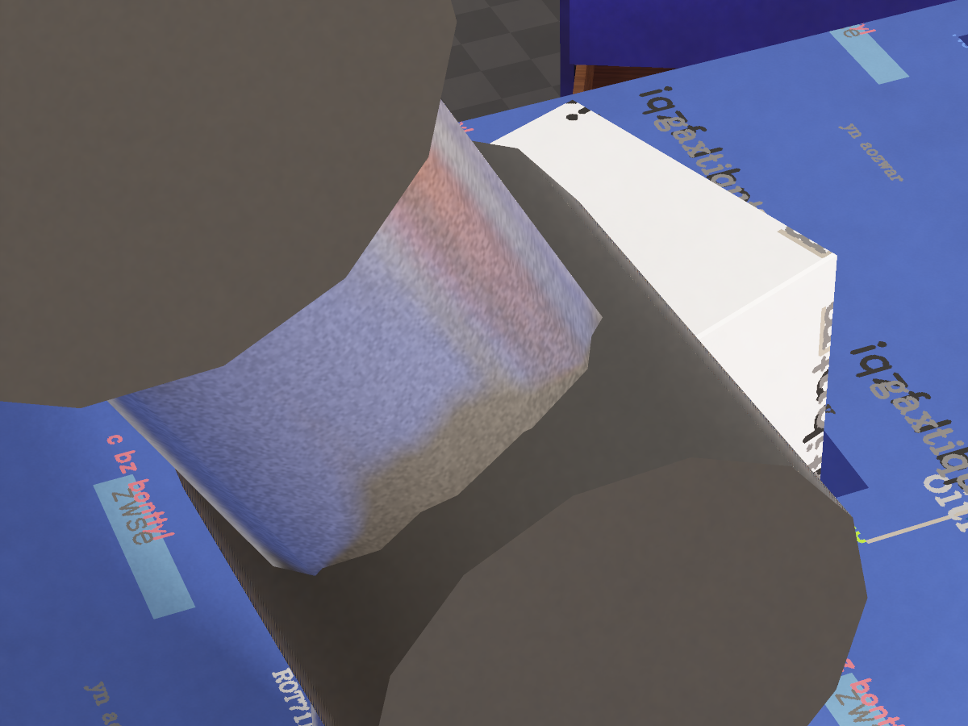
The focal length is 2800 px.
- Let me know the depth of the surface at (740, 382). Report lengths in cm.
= 66.6
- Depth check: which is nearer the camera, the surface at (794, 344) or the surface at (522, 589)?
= surface at (522, 589)
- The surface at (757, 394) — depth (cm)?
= 67.4
